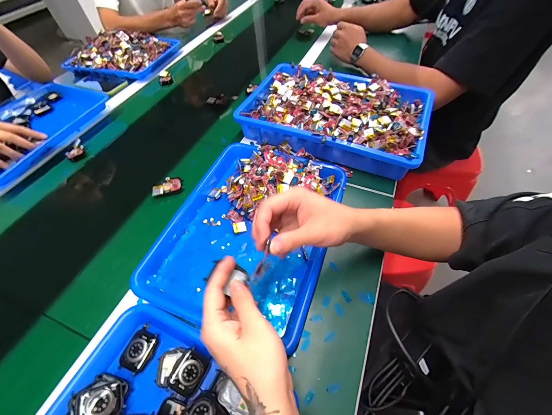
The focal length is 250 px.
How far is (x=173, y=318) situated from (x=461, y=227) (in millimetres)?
405

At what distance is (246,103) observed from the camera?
0.560m

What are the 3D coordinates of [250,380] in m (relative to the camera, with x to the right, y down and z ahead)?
(-0.021, 0.144, 0.205)

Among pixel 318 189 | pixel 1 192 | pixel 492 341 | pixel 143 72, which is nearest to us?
pixel 492 341

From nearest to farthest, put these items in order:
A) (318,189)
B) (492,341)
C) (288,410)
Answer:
(288,410) < (492,341) < (318,189)

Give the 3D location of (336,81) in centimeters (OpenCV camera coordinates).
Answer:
(14.1, -29.1, 56.8)

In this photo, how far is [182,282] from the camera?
0.364 metres

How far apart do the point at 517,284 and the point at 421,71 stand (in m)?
0.487

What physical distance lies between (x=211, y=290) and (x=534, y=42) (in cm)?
71.9

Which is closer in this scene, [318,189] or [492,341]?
[492,341]

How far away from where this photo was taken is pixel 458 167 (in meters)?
0.846

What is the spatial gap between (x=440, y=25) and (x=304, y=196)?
74.5 cm

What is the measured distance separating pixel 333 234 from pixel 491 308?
7.63 inches

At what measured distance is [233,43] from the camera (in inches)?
50.07

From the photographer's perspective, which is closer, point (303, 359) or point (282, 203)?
point (282, 203)

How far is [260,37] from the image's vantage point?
1234 millimetres

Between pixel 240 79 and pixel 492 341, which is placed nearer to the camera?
pixel 492 341

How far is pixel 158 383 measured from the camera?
0.290m

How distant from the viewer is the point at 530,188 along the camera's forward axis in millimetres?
1723

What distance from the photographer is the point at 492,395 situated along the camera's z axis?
0.255 meters

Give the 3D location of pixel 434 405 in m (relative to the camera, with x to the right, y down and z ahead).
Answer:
(0.217, 0.269, 0.334)

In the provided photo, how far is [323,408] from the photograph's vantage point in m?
0.280

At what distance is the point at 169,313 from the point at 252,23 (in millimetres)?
1326
